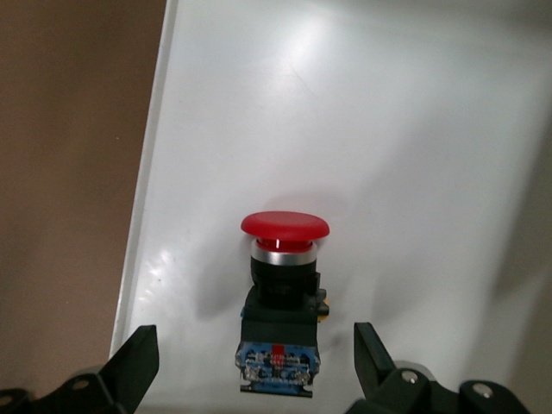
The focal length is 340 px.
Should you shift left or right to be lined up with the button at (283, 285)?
Right.

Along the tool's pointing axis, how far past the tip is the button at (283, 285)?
Approx. 1.0 in.

